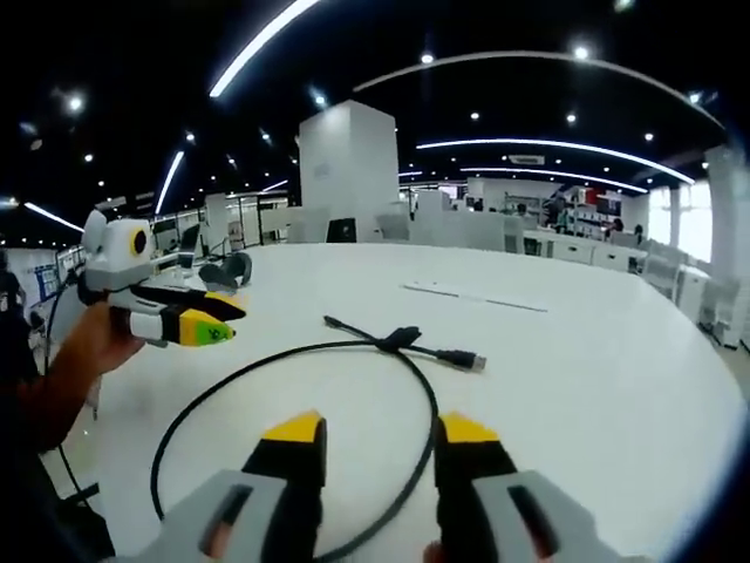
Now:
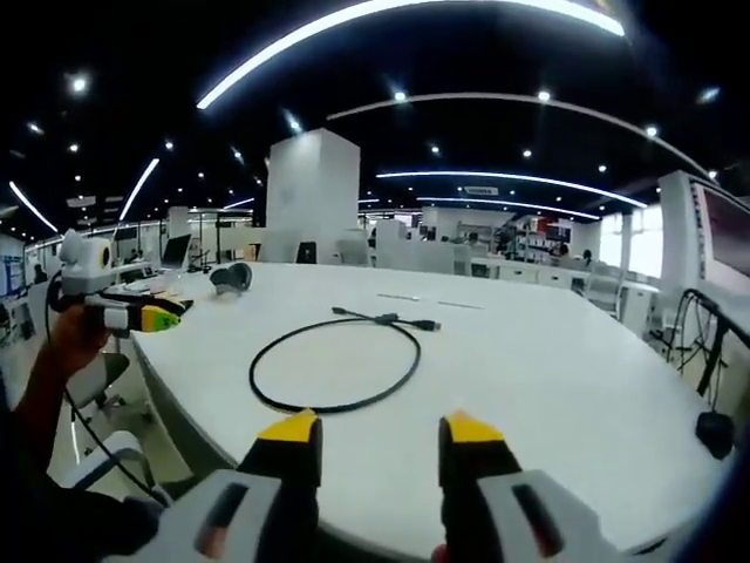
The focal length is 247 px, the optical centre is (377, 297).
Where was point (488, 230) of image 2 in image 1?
[536, 201]
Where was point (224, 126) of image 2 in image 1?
[243, 110]
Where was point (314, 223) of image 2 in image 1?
[352, 199]
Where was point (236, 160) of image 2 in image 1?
[264, 142]
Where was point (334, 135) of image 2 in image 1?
[364, 106]
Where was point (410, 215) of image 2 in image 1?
[455, 186]
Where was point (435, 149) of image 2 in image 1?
[474, 115]
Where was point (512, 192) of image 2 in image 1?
[558, 161]
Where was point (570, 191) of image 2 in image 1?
[617, 161]
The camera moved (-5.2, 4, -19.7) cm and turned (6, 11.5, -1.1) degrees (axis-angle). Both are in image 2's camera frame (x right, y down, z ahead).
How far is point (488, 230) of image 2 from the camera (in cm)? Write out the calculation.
Same point in image 1: (536, 201)
Lens distortion: too large to triangulate
Depth by eye ≈ 555.4 cm
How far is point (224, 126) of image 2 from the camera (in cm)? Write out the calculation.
Same point in image 1: (243, 110)
Lens distortion: too large to triangulate
Depth by eye ≈ 240.9 cm
